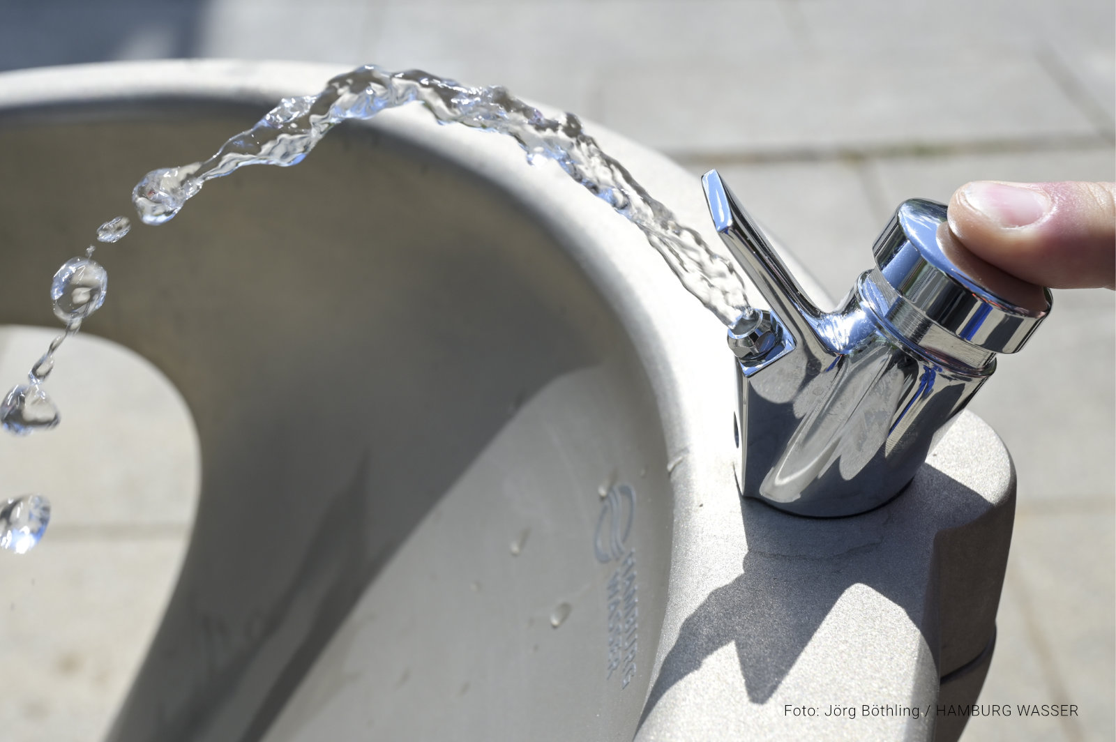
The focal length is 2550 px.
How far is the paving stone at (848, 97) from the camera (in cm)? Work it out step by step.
Edge pixels: (601, 113), (1063, 91)
Real size ≈ 31.6 cm
Size in pixels = √((1063 − 601)² + (113 − 91)²) = 463 px
Distance = focal length × real size / size in pixels = 2550 × 31.6 / 463 = 174.0 cm
